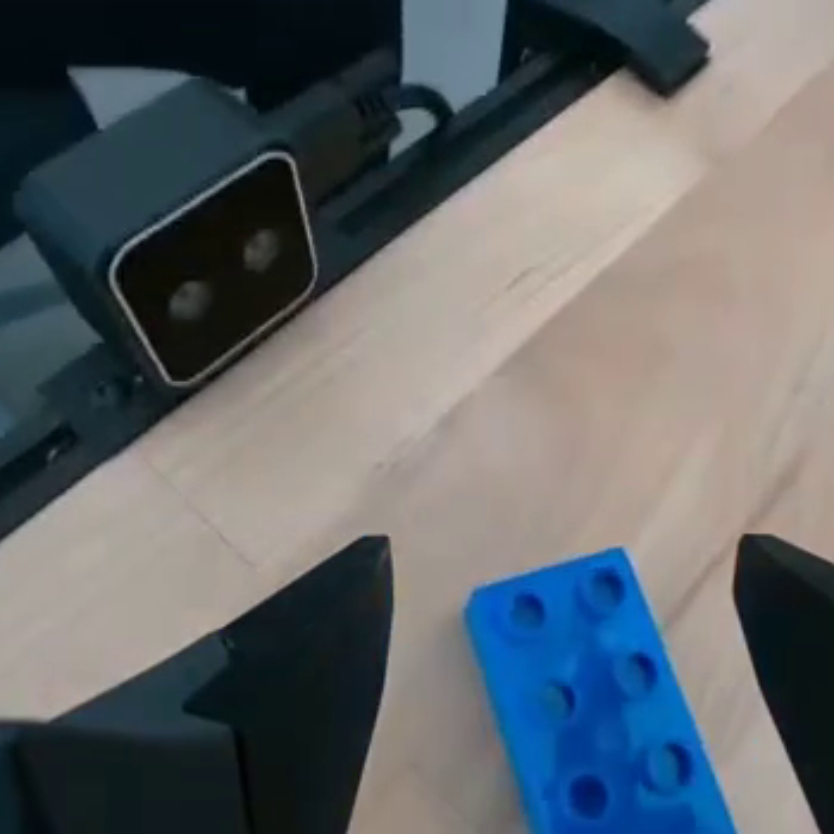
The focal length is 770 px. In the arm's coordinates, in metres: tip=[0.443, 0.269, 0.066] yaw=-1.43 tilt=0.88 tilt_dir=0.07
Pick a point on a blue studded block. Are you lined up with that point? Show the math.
Blue studded block: pixel (604, 706)
Going straight down, the gripper lands at: (530, 630)
Gap right in the picture ≈ 0.013 m
Gap up in the picture ≈ -0.013 m
Picture right, in the arm's axes = (cos(yaw), sin(yaw)) = (cos(-1.43), sin(-1.43)) = (0.140, -0.990)
Picture up, in the arm's axes = (-sin(yaw), cos(yaw)) = (0.990, 0.140)
Move = gap right × picture right + gap up × picture up = 0.013 × (0.140, -0.990) + (-0.013) × (0.990, 0.140) = (-0.011, -0.015) m
New position = tip + move = (0.443, 0.269) + (-0.011, -0.015) = (0.432, 0.254) m
Length of the move = √((-0.011)² + (-0.015)²) = 0.019 m
Lined up (within 0.02 m)? 0.019 < 0.02, so yes
